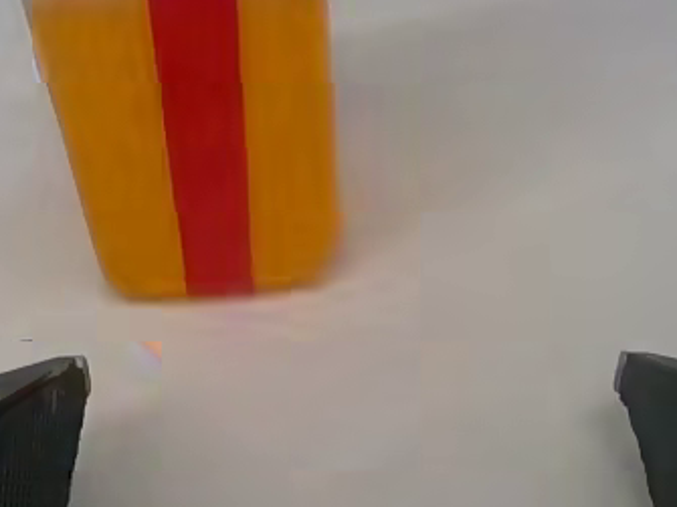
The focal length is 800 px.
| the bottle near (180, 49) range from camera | 4.3 inches |
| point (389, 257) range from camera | 5.4 inches |
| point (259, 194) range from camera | 4.9 inches |
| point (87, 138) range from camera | 4.6 inches |
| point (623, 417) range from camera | 4.3 inches |
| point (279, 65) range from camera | 4.4 inches |
